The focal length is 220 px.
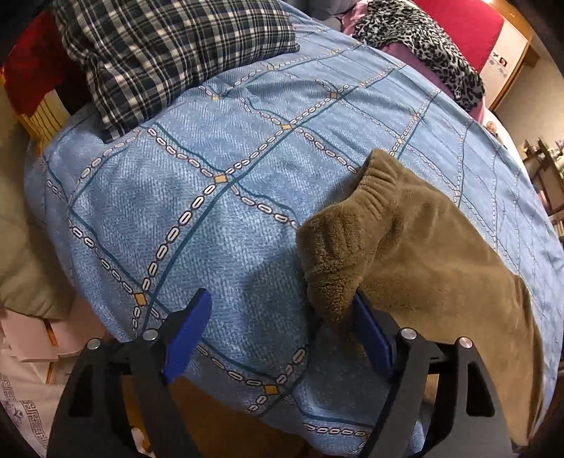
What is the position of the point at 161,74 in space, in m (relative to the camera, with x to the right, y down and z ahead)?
(-0.155, -0.207, 0.197)

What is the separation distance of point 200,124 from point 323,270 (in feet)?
0.682

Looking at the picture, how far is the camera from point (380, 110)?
31.4 cm

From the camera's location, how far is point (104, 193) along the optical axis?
0.506 feet

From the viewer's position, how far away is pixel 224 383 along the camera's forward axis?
0.493 feet

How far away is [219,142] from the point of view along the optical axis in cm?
21.8

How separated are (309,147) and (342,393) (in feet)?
0.862

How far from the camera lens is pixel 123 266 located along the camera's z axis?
5.95 inches

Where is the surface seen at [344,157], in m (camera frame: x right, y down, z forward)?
(0.081, -0.093, 0.251)

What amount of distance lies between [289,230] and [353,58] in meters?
0.547

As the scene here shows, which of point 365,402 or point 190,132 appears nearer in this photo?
point 365,402

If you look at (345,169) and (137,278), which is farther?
(345,169)

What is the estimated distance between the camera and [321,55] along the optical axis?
0.390 metres

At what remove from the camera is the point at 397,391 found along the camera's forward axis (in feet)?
0.149

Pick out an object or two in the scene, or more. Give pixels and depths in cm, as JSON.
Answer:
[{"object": "pants", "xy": [430, 254], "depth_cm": 16.2}, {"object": "blue bed", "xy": [219, 211], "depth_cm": 17.0}]

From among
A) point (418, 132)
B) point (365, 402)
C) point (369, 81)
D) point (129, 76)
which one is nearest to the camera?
point (365, 402)

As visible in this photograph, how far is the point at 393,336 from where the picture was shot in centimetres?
7.4

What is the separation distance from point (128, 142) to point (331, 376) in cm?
30.0
